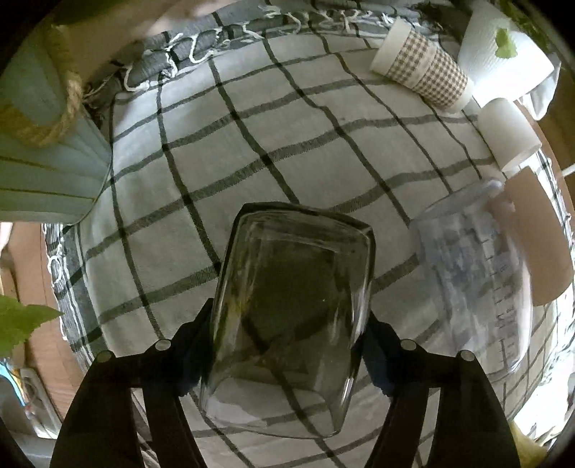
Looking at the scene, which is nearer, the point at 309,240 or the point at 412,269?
the point at 309,240

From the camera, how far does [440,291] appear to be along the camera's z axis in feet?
0.398

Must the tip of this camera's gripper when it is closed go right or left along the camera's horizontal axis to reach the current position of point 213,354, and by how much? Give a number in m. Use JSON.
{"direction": "left", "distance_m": 0.030}

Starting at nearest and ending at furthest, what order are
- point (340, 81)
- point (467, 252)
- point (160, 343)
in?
point (160, 343) → point (467, 252) → point (340, 81)

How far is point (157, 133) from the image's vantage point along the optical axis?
14.5 centimetres

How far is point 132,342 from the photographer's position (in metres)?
0.116

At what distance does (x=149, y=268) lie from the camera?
0.415ft

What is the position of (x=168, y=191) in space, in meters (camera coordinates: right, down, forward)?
(-0.082, -0.036, 0.136)

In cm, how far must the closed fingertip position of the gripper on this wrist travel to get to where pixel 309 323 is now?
5.0

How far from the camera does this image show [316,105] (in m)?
0.146

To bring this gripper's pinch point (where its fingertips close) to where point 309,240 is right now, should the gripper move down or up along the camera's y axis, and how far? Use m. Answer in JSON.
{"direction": "up", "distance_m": 0.036}

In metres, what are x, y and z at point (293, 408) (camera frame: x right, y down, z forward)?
(0.004, 0.072, 0.077)

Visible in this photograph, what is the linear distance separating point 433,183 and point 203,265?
6.76 inches

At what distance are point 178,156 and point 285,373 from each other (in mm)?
153

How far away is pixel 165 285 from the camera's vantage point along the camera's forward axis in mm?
125

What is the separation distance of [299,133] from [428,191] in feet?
0.340

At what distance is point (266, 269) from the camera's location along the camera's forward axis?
8.6 centimetres

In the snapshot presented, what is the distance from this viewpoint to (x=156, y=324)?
120mm

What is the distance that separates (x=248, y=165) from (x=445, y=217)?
5.71 inches

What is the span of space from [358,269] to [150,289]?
0.127 m

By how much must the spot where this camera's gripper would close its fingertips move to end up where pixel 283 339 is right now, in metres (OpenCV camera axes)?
(0.000, 0.003, -0.050)

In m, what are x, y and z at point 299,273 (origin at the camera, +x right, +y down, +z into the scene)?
(0.006, 0.012, 0.086)

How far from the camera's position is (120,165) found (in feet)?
0.460

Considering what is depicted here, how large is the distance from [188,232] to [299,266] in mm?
83

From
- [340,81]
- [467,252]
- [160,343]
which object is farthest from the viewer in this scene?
[340,81]

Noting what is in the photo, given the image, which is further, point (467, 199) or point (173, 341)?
point (467, 199)

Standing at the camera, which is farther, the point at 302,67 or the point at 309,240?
the point at 302,67
